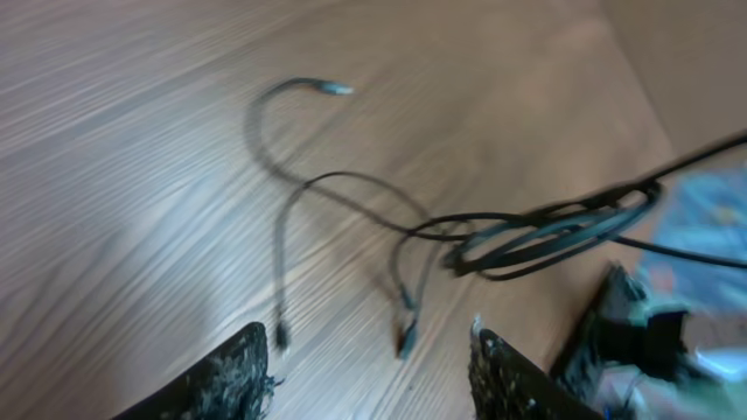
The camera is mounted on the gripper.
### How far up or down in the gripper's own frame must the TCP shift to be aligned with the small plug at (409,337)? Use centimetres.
25.8 down

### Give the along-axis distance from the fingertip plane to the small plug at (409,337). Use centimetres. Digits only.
26.3

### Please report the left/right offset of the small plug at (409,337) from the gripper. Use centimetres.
4.1 to the right

